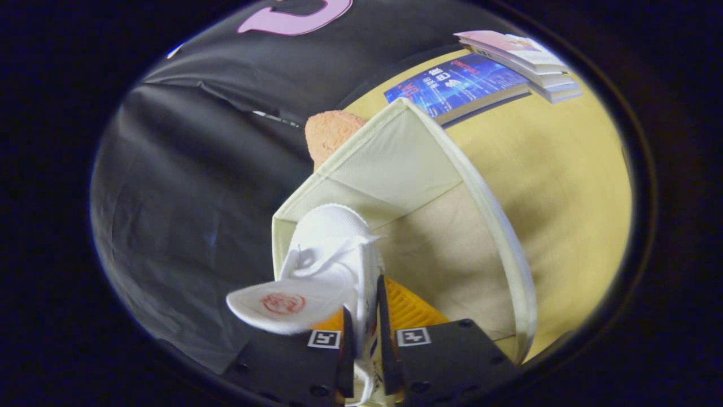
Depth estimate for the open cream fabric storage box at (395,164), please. The open cream fabric storage box at (395,164) sits about 0.151 metres away.
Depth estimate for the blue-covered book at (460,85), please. The blue-covered book at (460,85) sits about 0.208 metres away.
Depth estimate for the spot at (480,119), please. The spot at (480,119) sits about 0.214 metres away.
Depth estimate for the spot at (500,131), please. The spot at (500,131) sits about 0.192 metres away.
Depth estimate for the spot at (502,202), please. The spot at (502,202) sits about 0.181 metres away.
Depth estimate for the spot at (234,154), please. The spot at (234,154) sits about 0.456 metres away.
